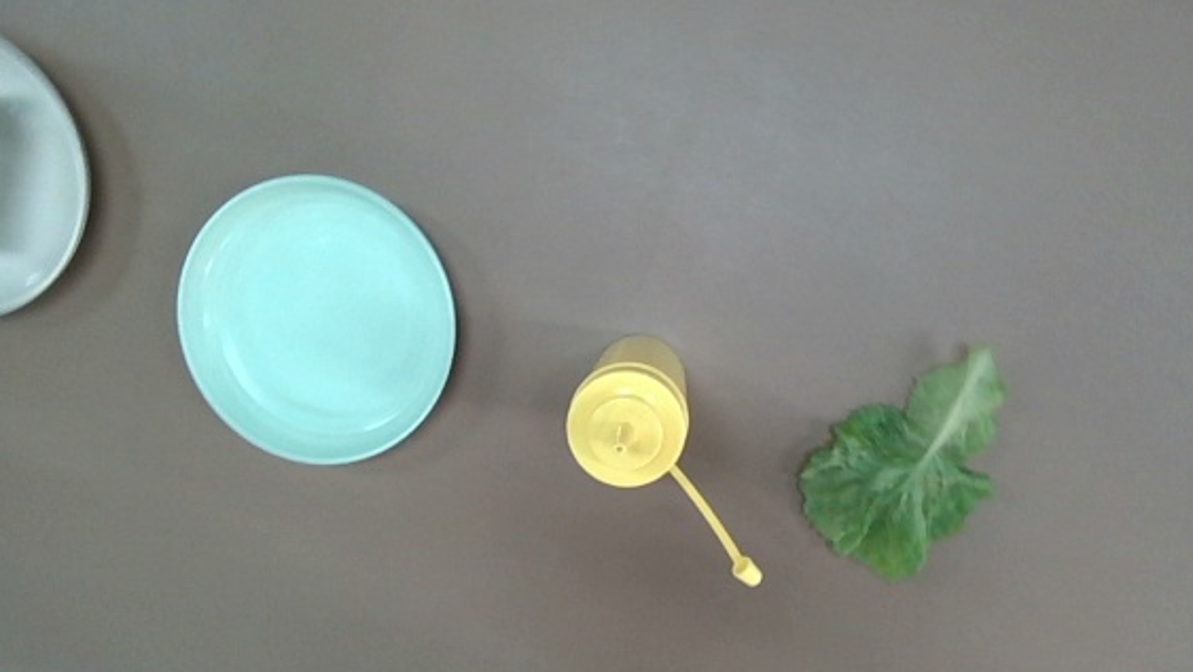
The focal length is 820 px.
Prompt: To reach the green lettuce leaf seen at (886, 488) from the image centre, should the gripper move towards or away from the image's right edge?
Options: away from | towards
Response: towards

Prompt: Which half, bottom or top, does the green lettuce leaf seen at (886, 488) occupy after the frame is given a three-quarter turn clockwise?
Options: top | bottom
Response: top

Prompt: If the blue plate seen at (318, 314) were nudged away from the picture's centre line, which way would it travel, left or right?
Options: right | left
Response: left

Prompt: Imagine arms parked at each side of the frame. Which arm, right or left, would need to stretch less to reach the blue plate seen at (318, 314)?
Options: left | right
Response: left

